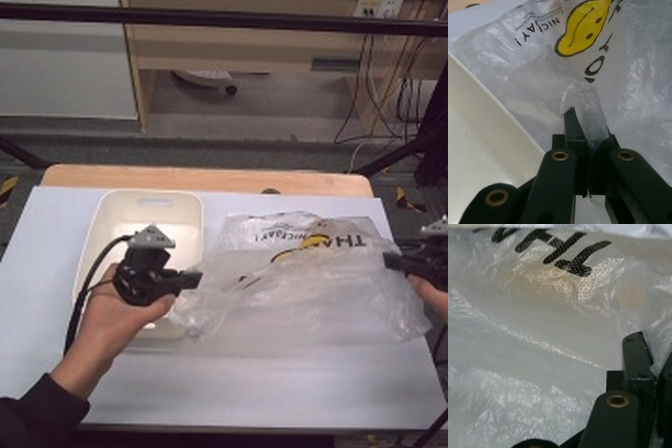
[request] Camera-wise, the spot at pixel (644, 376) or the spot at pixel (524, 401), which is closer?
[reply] spot at pixel (644, 376)
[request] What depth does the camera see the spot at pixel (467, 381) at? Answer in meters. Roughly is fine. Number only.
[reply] 0.23
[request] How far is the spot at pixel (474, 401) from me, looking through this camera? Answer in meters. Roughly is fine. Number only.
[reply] 0.23
